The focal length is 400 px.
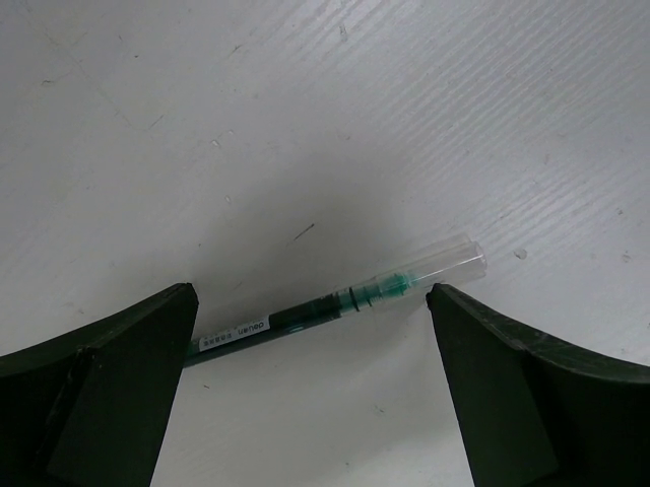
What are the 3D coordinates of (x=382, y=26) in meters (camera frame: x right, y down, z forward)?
(0.017, -0.070, 0.125)

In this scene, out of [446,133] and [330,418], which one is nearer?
[446,133]

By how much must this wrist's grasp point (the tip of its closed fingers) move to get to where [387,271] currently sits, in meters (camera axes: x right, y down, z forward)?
(0.029, -0.008, 0.002)

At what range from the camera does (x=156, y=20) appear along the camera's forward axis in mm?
124

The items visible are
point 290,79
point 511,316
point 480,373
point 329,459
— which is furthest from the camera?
point 329,459

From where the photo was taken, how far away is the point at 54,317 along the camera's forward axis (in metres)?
0.159

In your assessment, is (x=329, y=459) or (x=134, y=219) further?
(x=329, y=459)

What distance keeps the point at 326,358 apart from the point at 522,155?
107 mm

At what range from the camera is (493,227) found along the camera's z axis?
14.6 centimetres

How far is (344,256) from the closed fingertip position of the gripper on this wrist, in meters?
0.018

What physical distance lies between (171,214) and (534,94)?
133mm

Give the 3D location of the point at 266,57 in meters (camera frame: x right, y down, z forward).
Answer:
(-0.020, -0.062, 0.128)

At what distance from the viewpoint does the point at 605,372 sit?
0.067 m

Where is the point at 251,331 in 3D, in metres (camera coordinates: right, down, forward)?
(-0.030, 0.033, 0.157)

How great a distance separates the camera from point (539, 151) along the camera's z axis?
0.137m

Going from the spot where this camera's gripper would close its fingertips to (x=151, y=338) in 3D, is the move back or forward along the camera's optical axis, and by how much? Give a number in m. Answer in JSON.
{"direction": "back", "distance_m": 0.035}

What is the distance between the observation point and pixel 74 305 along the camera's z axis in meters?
0.157

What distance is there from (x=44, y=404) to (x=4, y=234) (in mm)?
108

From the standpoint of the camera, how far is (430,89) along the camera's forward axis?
0.429 feet

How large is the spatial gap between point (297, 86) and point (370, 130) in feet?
0.093

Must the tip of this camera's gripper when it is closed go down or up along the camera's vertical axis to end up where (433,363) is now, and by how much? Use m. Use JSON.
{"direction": "down", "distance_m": 0.032}

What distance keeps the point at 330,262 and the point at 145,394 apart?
75 mm

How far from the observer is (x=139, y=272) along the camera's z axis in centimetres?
15.2

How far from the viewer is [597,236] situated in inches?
5.80

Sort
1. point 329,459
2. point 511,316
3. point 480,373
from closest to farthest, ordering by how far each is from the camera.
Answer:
point 480,373 → point 511,316 → point 329,459

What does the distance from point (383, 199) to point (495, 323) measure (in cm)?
6.0

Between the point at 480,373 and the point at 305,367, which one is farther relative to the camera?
the point at 305,367
